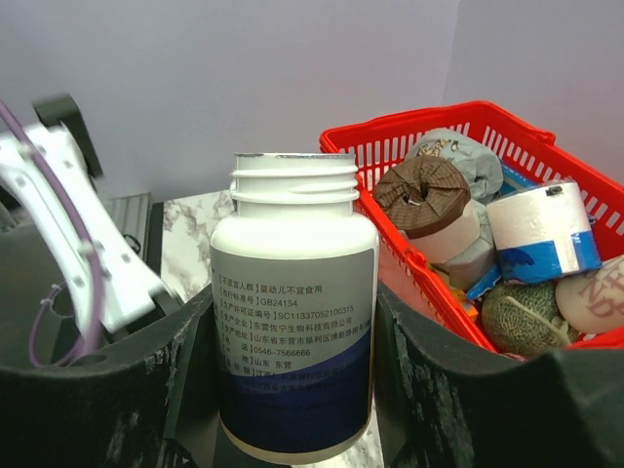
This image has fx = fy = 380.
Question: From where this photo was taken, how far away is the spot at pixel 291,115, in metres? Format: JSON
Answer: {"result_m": 0.876}

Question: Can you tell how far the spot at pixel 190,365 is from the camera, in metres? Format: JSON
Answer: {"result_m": 0.095}

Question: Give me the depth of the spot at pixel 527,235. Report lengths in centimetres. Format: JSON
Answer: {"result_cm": 45.3}

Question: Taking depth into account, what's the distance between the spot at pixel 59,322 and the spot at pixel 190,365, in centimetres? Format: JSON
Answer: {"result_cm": 68.8}

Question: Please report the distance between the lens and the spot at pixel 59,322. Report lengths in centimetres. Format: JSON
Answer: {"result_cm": 64.2}

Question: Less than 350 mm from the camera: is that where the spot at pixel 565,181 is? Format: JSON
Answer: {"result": false}

